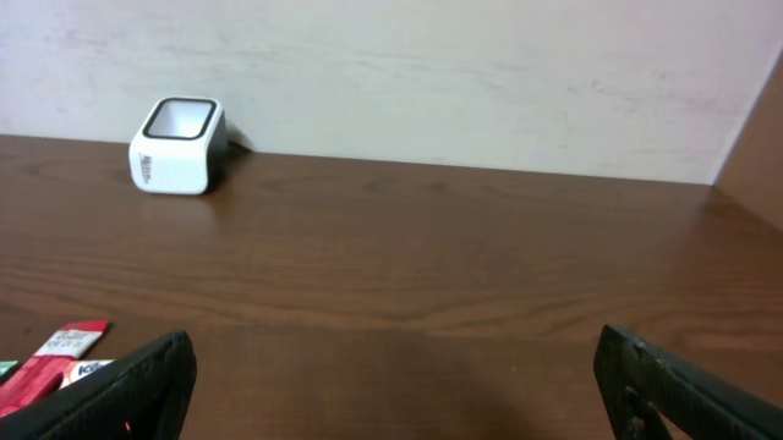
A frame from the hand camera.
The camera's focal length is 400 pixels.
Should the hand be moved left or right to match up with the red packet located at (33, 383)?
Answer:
left
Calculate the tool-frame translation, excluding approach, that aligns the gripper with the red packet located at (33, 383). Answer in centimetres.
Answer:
left by 22.3 cm, down by 12.5 cm
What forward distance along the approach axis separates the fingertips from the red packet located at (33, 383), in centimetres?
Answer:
10.8 cm
